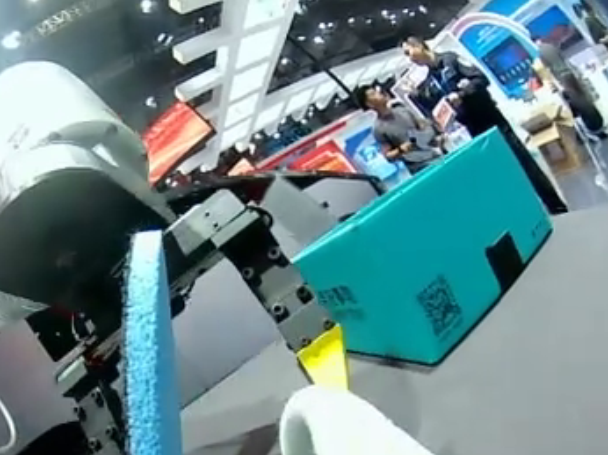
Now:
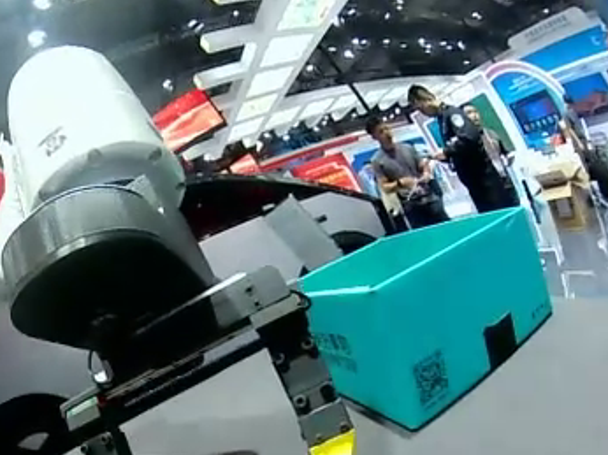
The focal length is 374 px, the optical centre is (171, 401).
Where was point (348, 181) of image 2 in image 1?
[344, 166]
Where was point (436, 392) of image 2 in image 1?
[449, 320]
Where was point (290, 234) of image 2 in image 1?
[287, 217]
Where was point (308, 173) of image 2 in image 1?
[304, 165]
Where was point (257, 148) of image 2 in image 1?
[250, 151]
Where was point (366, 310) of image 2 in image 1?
[356, 248]
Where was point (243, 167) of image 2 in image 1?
[240, 172]
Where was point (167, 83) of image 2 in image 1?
[150, 101]
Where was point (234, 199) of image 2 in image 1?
hidden
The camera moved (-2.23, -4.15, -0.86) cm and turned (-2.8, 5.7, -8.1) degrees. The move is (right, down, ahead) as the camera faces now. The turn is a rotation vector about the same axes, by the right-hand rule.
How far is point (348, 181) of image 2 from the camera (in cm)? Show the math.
In image 1: (344, 166)
Lens distortion: too large to triangulate
Depth by eye ~ 518.9 cm
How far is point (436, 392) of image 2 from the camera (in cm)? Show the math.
In image 1: (449, 320)
Lens distortion: too large to triangulate
Depth by eye ~ 28.6 cm
